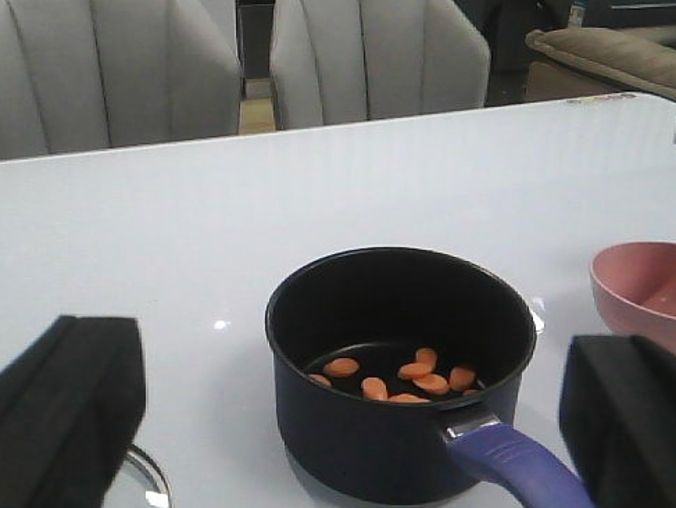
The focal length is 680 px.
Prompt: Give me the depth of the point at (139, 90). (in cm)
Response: Approximately 130.3 cm

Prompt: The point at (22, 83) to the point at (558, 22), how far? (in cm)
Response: Approximately 156.2 cm

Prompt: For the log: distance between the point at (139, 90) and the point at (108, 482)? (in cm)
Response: Approximately 130.1 cm

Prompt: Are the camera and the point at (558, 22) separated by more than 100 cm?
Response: Yep

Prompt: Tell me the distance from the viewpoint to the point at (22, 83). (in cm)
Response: Approximately 119.1 cm

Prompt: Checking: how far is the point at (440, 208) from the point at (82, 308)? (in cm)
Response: Approximately 38.5 cm

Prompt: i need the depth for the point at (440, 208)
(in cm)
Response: Approximately 76.0 cm

